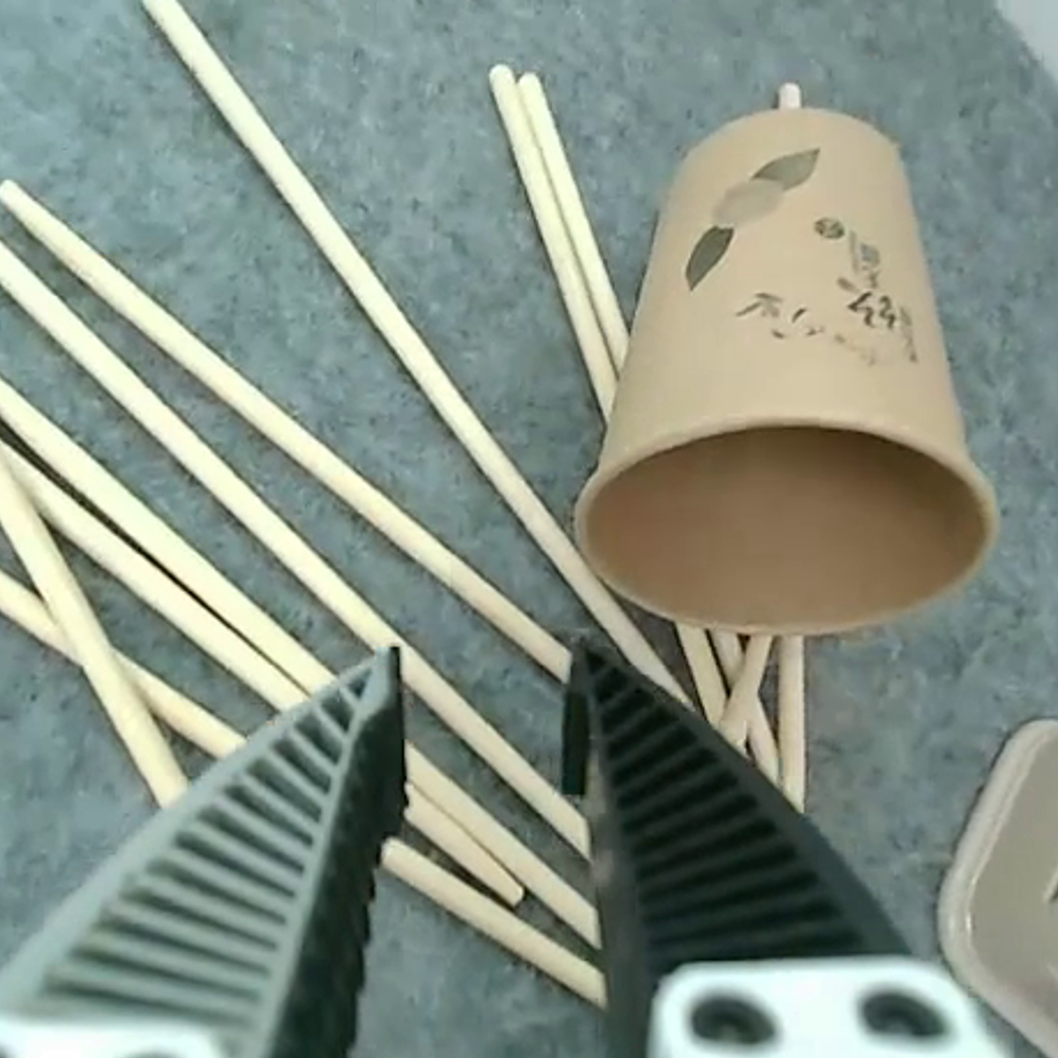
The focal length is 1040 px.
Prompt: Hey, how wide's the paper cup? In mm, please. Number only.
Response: 61

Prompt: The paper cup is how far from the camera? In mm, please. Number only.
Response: 163

